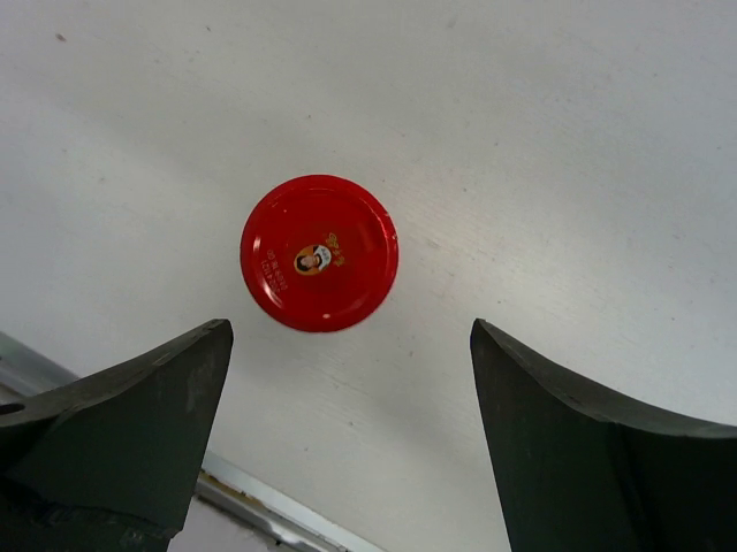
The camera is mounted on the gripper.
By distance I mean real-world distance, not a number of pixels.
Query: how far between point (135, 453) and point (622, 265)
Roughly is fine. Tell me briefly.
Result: Straight-line distance, point (135, 453) to point (622, 265): 32 centimetres.
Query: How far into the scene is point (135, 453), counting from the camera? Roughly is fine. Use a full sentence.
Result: From where the picture was taken, point (135, 453) is about 9 centimetres away.
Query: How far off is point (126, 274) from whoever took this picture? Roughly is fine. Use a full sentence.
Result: Point (126, 274) is at a depth of 32 centimetres.
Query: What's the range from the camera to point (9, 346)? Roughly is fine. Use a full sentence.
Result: The camera depth at point (9, 346) is 33 centimetres.
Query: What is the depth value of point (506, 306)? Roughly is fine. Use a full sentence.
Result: From the viewpoint of this photo, point (506, 306) is 32 centimetres away.
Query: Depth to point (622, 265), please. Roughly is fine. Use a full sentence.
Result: The distance between the lens and point (622, 265) is 32 centimetres.
